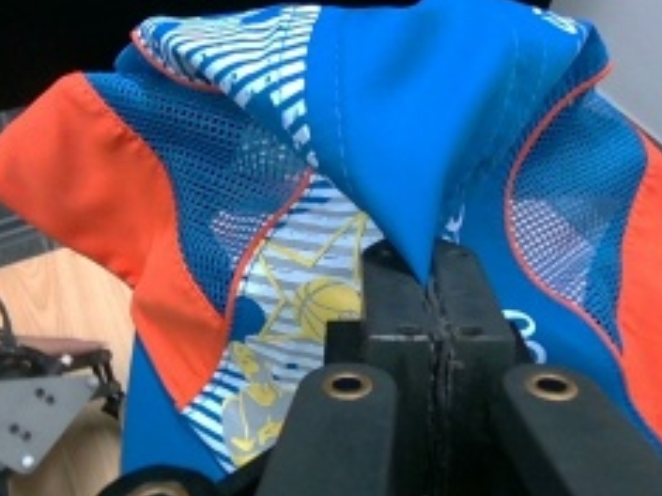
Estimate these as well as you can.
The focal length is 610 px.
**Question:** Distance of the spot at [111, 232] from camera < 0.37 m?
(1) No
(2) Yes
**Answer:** (2)

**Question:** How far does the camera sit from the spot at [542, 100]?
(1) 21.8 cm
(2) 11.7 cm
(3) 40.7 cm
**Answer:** (2)

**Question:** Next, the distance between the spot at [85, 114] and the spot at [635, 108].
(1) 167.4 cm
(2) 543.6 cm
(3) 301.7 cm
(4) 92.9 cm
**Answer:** (1)

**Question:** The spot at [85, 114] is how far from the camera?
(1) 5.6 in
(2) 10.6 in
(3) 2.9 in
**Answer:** (1)

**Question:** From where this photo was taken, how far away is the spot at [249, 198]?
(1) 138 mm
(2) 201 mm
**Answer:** (1)

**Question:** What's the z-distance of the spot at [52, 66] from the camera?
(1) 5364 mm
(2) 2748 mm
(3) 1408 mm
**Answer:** (3)

